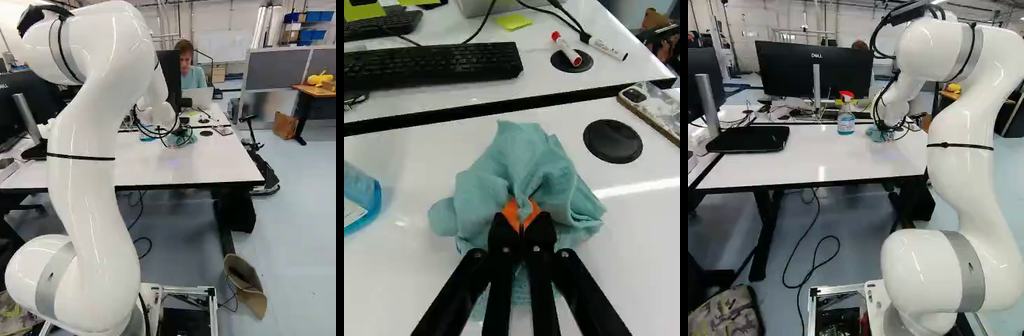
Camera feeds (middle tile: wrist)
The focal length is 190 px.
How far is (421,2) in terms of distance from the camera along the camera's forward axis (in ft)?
1.23

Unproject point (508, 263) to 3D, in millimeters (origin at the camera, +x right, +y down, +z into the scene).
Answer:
(-2, 60, 115)

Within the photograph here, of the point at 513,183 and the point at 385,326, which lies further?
the point at 385,326

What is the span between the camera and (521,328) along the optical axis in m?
0.17

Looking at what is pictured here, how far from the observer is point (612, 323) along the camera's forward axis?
0.261 feet

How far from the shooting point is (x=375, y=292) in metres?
0.19

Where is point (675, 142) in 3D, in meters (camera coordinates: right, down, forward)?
(0.254, -0.039, 0.276)

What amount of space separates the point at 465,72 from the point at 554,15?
1.172 feet

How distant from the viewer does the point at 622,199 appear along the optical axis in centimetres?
23.6

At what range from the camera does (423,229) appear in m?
0.23

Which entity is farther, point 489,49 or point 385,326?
point 489,49

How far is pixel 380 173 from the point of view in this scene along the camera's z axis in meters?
0.27

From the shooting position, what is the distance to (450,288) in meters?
0.10

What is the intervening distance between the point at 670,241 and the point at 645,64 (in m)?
0.37

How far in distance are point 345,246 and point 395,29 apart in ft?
1.68

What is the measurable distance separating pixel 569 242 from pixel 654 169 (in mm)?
184

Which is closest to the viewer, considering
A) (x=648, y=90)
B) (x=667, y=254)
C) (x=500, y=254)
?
(x=500, y=254)

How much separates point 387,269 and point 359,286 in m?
0.03

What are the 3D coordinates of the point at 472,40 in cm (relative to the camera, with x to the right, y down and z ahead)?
(-9.4, -30.2, 45.5)

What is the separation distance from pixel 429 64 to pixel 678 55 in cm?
226.8

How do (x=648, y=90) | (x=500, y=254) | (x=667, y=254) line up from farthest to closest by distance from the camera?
(x=648, y=90) → (x=667, y=254) → (x=500, y=254)

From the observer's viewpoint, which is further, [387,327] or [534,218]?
[387,327]

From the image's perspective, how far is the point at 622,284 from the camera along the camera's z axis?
18.6cm
